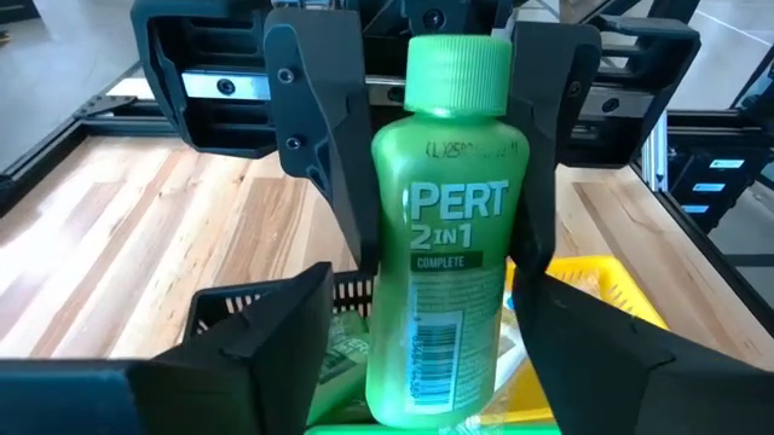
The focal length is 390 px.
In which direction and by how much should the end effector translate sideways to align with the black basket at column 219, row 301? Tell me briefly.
Looks like 13.4 centimetres to the left.
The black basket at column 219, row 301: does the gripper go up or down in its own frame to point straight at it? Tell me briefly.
It's down in the gripper's frame.
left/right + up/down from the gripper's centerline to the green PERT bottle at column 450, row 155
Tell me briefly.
You'd go 0.3 centimetres to the right and 4.0 centimetres up.
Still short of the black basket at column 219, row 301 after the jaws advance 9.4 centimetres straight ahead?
yes
